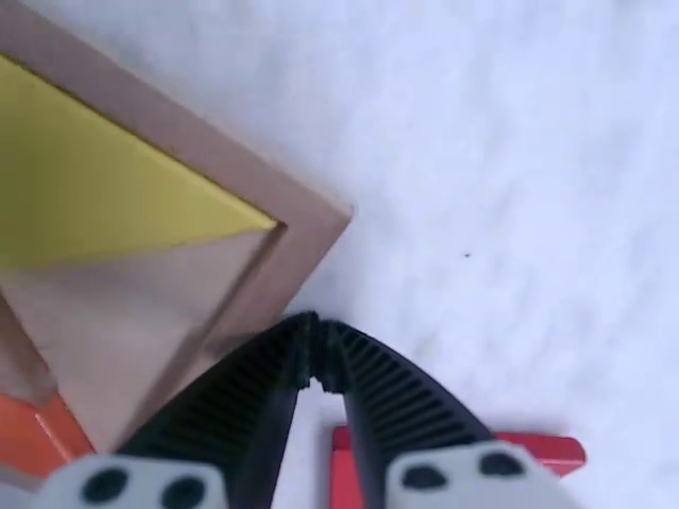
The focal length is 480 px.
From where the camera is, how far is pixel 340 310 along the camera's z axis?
135 mm

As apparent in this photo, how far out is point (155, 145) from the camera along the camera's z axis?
11.0cm

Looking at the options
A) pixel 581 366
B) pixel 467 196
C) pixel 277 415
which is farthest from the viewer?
pixel 581 366

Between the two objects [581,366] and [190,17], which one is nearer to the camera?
[190,17]

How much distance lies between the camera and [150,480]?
73 millimetres

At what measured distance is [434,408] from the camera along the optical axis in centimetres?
9.3

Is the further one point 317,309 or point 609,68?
point 317,309

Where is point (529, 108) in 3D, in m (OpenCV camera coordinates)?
(0.041, -0.034, 0.110)

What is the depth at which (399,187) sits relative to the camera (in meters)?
0.119

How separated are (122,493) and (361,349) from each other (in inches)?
2.25

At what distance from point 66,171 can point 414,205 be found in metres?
0.082

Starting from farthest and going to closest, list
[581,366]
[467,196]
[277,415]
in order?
[581,366], [467,196], [277,415]

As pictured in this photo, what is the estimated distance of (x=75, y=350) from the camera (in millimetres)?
135

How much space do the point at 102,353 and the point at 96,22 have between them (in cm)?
8.6

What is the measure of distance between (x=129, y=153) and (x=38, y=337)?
0.063 metres

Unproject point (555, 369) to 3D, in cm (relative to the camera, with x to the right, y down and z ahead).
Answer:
(6.1, 3.4, 14.2)

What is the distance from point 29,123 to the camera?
0.343 ft

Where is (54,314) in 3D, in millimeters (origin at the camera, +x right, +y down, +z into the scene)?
(-80, 16, 130)

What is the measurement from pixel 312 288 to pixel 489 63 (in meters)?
0.071

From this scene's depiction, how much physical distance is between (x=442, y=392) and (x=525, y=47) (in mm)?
77

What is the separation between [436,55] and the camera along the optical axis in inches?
4.19

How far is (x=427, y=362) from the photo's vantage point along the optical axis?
14.2 cm

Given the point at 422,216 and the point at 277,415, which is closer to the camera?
the point at 277,415
